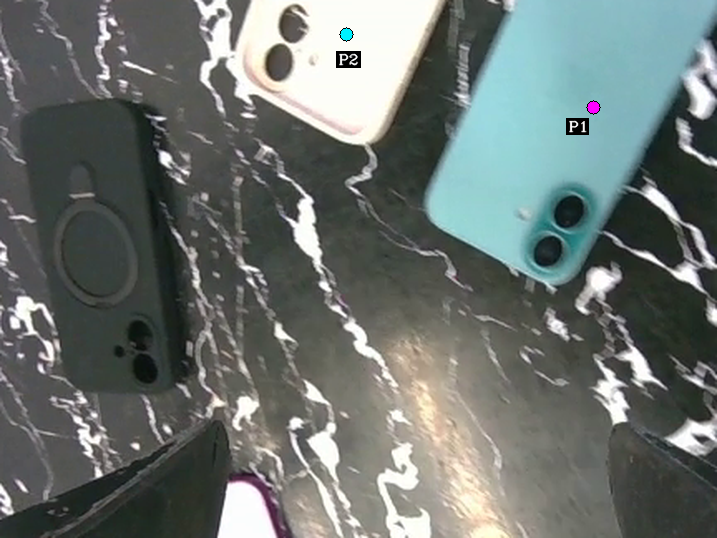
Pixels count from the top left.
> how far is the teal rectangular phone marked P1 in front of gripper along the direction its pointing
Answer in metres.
0.154 m
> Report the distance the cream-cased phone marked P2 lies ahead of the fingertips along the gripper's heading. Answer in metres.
0.202 m
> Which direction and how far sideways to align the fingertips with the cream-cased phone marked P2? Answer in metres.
0.031 m to the left
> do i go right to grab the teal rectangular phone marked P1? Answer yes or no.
Yes
